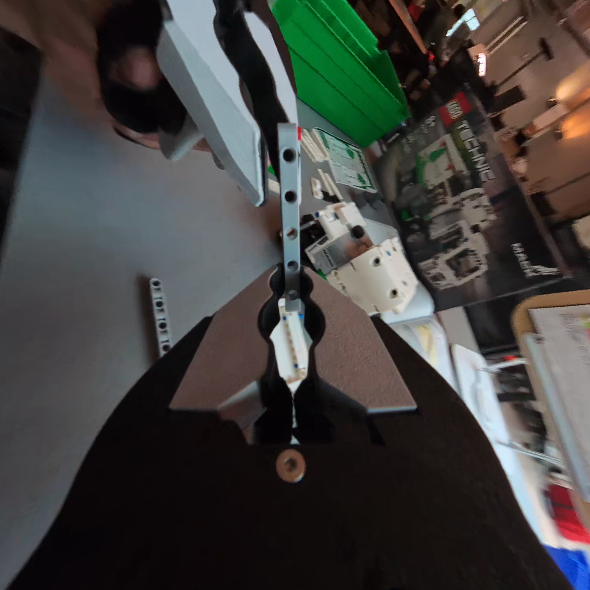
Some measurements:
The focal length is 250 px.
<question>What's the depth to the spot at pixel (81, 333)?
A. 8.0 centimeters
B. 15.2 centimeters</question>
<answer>B</answer>
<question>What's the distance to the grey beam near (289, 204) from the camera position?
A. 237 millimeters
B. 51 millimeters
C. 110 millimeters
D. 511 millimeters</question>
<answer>C</answer>
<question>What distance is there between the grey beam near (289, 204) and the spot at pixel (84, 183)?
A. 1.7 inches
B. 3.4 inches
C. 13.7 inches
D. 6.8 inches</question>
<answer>D</answer>
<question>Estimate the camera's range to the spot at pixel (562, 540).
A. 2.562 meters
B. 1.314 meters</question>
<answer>A</answer>
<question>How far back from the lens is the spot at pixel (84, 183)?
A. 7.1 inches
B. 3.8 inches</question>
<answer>A</answer>
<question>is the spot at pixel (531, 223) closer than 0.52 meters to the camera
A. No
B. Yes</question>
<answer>B</answer>
